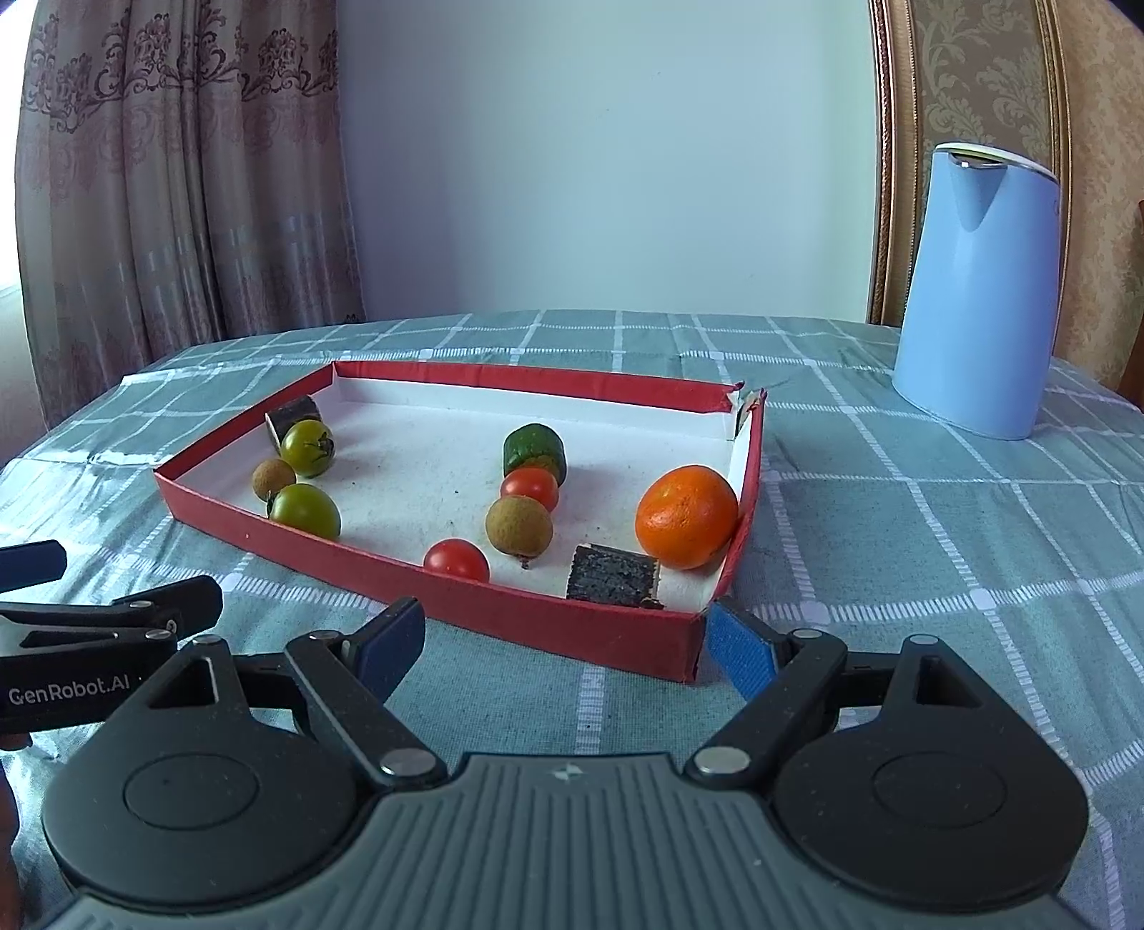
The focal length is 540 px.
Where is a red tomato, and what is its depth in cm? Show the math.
Pixel: (455, 556)
Opposite edges: (427, 551), (487, 563)
Size in pixels = √((487 - 427)² + (563 - 551)²) = 61 px
Real size ≈ 2.5 cm
Depth = focal length × real size / size in pixels = 540 × 2.5 / 61 = 22.1 cm
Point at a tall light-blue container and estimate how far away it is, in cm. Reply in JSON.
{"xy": [979, 328], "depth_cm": 31.1}
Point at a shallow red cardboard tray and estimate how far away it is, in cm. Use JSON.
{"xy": [661, 644], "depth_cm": 16.6}
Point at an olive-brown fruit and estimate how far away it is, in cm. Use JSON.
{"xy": [272, 476], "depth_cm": 26.8}
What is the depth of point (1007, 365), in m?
0.306
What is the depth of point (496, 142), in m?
1.008
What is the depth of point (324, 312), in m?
1.253
